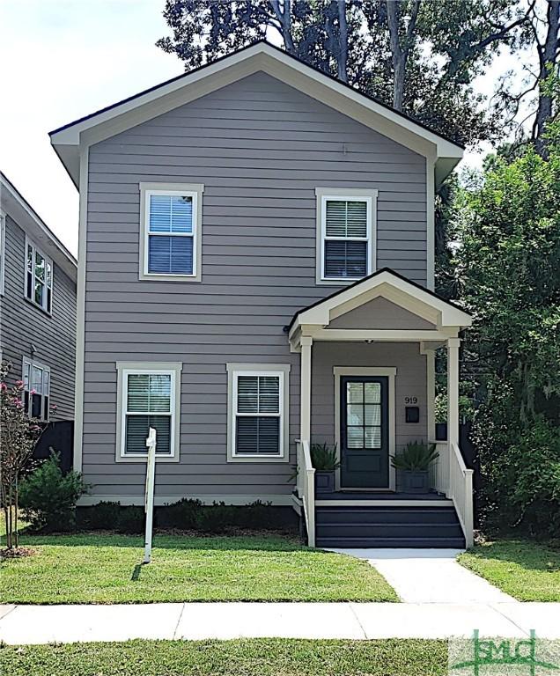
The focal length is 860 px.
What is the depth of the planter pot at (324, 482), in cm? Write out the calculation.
Endpoints: (325, 470), (325, 493)
True size: about 34.3 cm
Size in the image = 493 - 470 = 23 px
Distance = focal length * true size / size in the image = 860 * 34.3 / 23 = 1282.5 cm
